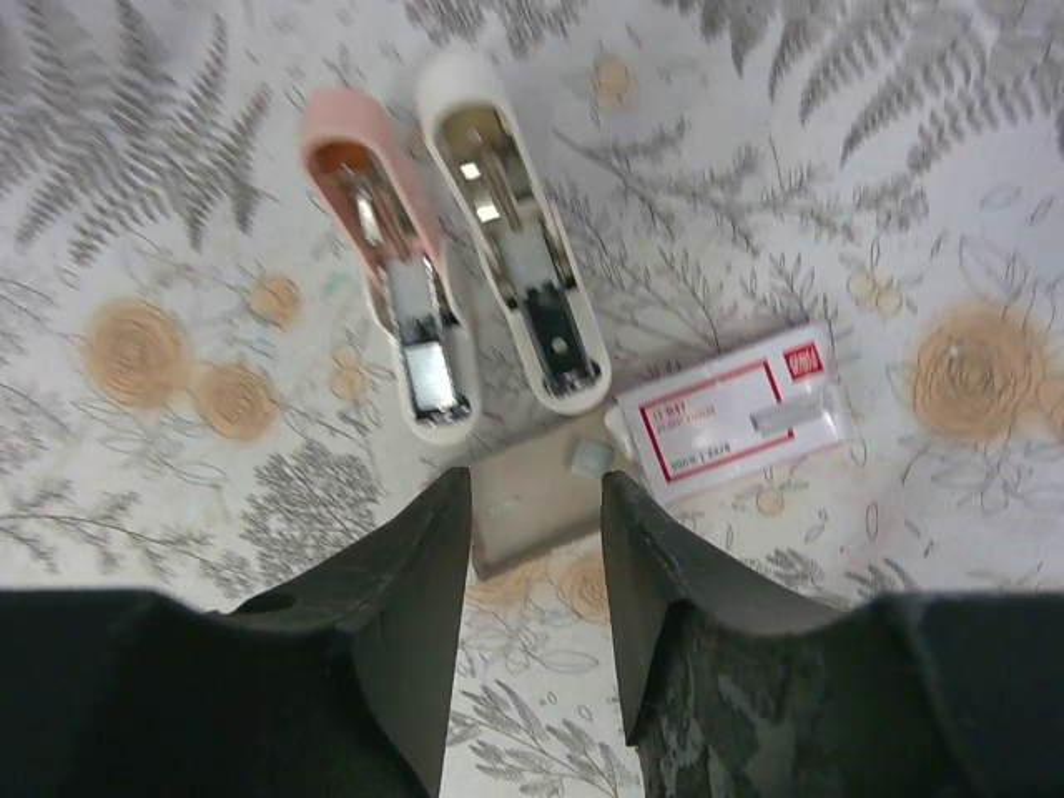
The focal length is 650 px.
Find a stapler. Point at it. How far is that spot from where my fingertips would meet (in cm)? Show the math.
Where the fingertips would meet: at (534, 487), depth ≈ 14.9 cm
Stapler: at (356, 162), depth ≈ 15.9 cm
Forward = object depth − fingertip depth = 15.9 − 14.9 = 1.0 cm
Right of the fingertips ≈ -4.4 cm
Down from the fingertips ≈ -7.9 cm
Distance = √(forward² + right² + down²) = √(1.0² + (-4.4)² + (-7.9)²) = 9.1 cm
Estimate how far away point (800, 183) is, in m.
0.208
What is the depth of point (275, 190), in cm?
22.2
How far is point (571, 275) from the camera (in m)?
0.203
